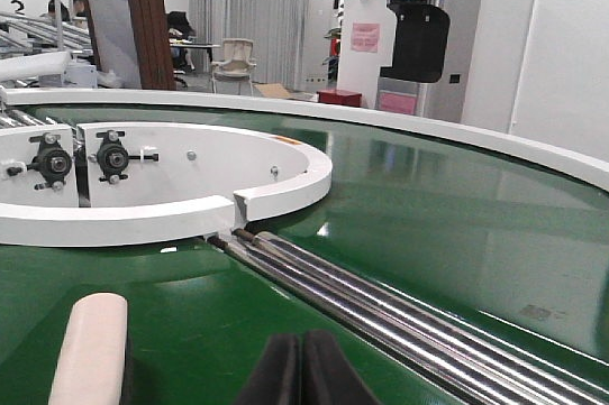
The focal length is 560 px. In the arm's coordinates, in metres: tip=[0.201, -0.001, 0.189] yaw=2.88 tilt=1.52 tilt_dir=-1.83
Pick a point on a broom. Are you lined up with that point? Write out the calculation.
Broom: pixel (76, 399)
Spot straight below the gripper: below the picture
Error right in the picture ≈ -0.102 m
Error up in the picture ≈ 0.133 m
Picture right, in the arm's axes = (cos(yaw), sin(yaw)) = (cos(2.88), sin(2.88)) = (-0.966, 0.259)
Picture up, in the arm's axes = (-sin(yaw), cos(yaw)) = (-0.259, -0.966)
Move = error right * picture right + error up * picture up = -0.102 * (-0.966, 0.259) + 0.133 * (-0.259, -0.966) = (0.064, -0.155) m
New position = tip + move = (0.201, -0.001) + (0.064, -0.155) = (0.265, -0.156) m
Distance to move = sqrt(0.064^2 + (-0.155)^2) = 0.168 m
Lined up (within 0.02 m)? 0.168 >= 0.02, so no
